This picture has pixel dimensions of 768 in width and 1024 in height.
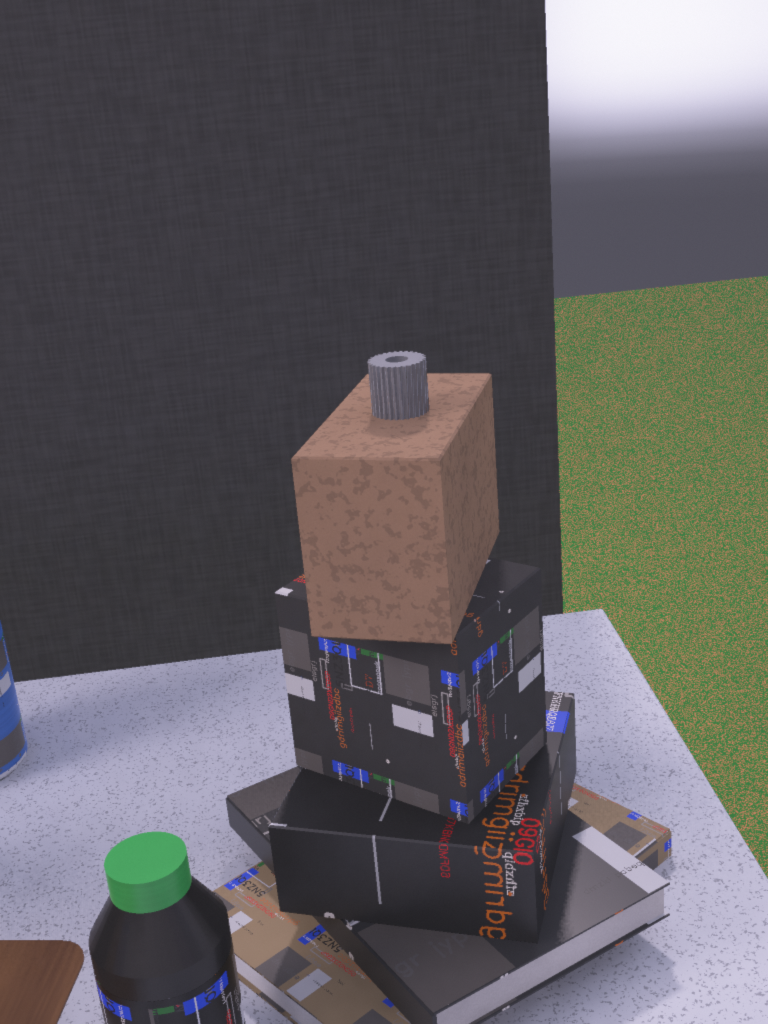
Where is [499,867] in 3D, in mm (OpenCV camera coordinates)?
(45, 140, 499)

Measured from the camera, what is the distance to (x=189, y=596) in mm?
979

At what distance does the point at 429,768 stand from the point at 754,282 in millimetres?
4842

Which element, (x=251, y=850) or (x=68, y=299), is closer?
(x=251, y=850)

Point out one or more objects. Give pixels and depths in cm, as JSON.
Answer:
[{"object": "gear", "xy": [398, 385], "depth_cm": 48.1}]

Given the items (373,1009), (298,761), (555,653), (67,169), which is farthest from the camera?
(67,169)

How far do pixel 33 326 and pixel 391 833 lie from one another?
0.522m

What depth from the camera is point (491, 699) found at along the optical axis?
0.510 metres

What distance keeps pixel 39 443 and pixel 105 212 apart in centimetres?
17.5

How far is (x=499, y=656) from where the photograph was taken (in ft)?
1.673

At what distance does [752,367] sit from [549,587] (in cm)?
319.4

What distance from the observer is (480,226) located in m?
0.897

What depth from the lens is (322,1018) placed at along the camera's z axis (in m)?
0.505

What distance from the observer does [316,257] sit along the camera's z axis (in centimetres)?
89.2

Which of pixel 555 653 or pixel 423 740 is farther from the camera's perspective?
pixel 555 653

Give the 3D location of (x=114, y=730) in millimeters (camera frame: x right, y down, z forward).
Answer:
(-159, 129, 748)

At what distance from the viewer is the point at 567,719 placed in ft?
1.898

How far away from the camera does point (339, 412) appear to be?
0.501 m
